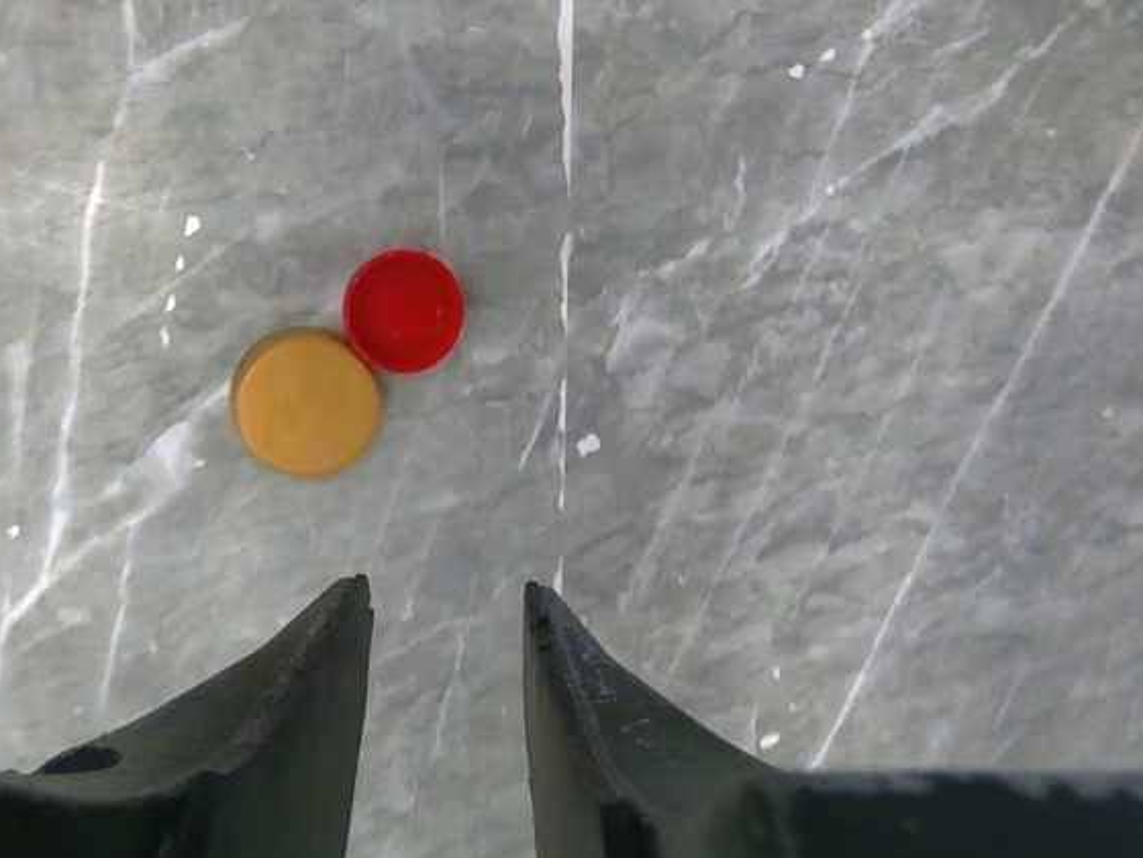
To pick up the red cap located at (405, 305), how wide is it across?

1.3 inches

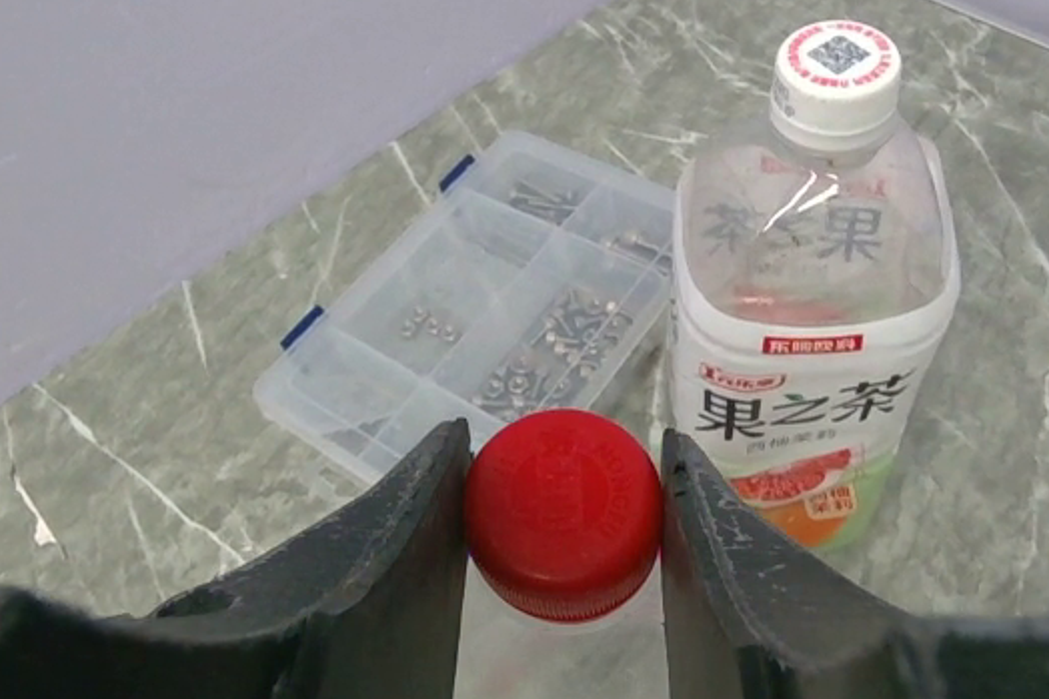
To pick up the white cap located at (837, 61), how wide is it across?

1.1 inches

